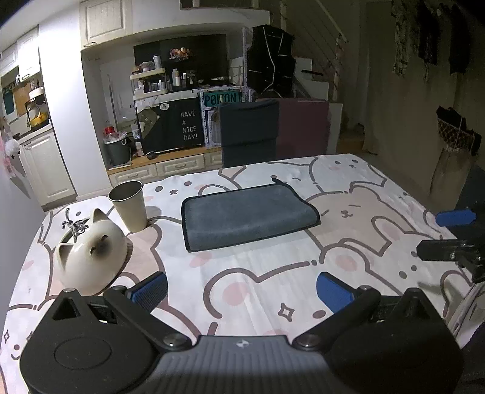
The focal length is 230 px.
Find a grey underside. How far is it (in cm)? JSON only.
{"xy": [246, 215], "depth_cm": 51.7}
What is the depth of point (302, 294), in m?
0.368
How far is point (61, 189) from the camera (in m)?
1.842
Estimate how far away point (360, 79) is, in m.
2.330
